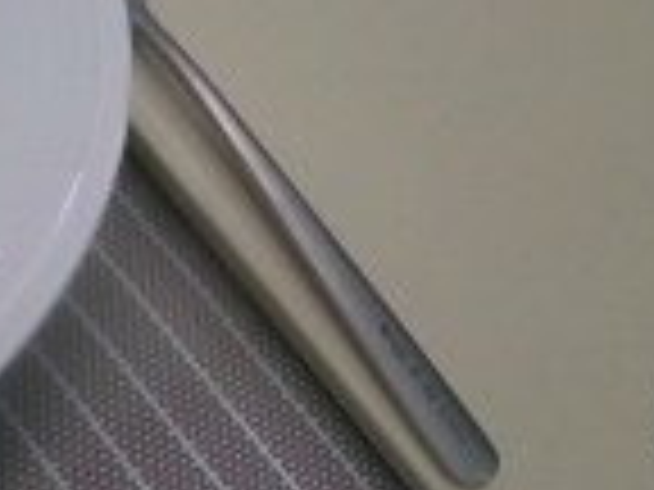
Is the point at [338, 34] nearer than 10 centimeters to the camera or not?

No

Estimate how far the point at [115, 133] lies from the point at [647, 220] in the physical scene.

Straight line: 145 millimeters.

